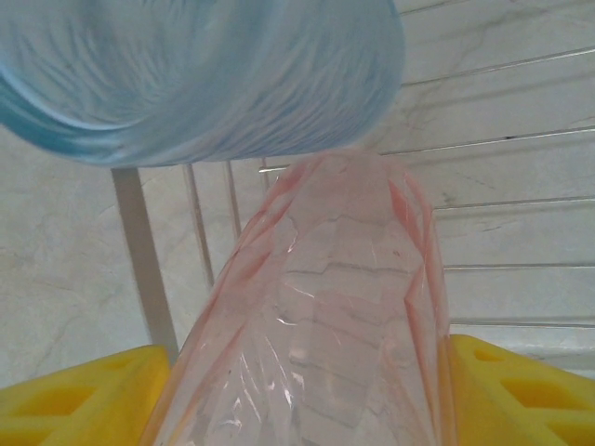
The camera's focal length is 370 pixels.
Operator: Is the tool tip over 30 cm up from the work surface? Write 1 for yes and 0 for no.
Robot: 0.
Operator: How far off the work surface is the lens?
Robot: 21.0 cm.
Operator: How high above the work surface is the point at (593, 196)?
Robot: 0.0 cm.
